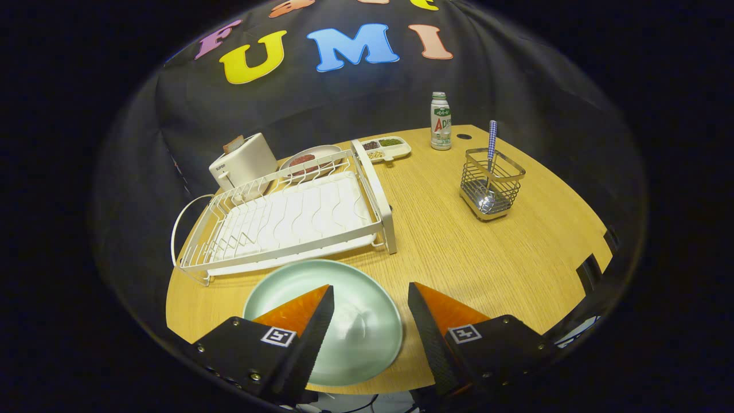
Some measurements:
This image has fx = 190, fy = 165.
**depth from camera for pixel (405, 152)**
18.7 inches.

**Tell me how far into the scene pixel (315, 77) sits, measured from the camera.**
It's roughly 20.8 inches from the lens.

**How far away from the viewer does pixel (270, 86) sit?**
About 19.7 inches.

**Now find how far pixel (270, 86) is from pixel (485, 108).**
roughly 41.0 inches

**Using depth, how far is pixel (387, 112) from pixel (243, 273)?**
About 32.2 inches apart.

